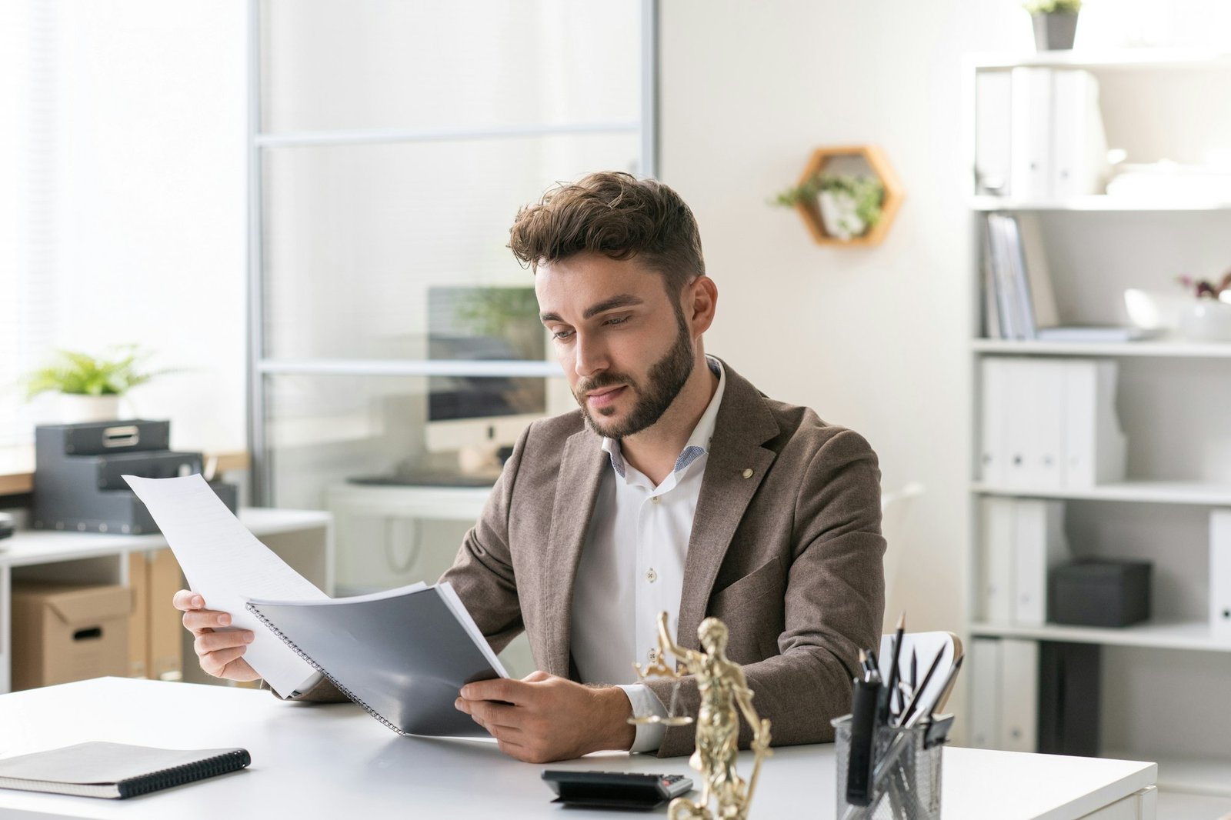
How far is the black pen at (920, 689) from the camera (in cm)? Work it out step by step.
Opposite edges: (945, 645), (901, 726)
True span across the line of sight ~ 8.1 cm
Span in the image = sqrt((945 - 901)**2 + (726 - 645)**2) = 92 px
Focal length ~ 1550 px
Distance from the camera = focal length * true span / span in the image = 1550 * 8.1 / 92 = 136.5 cm
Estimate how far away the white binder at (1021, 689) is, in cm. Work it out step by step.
Opposite edges: (1020, 640), (1018, 751)
True span across the line of sight ~ 28.3 cm
Span in the image = sqrt((1020 - 1018)**2 + (751 - 640)**2) = 111 px
Distance from the camera = focal length * true span / span in the image = 1550 * 28.3 / 111 = 395.2 cm
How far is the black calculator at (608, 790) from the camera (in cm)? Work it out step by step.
Opposite edges: (542, 778), (693, 785)
True span across the line of sight ~ 14.3 cm
Span in the image = sqrt((693 - 542)**2 + (785 - 778)**2) = 151 px
Distance from the camera = focal length * true span / span in the image = 1550 * 14.3 / 151 = 146.8 cm
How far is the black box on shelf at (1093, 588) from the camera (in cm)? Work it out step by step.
Opposite edges: (1047, 592), (1151, 592)
True span across the line of sight ~ 25.9 cm
Span in the image = 1151 - 1047 = 104 px
Distance from the camera = focal length * true span / span in the image = 1550 * 25.9 / 104 = 386.0 cm
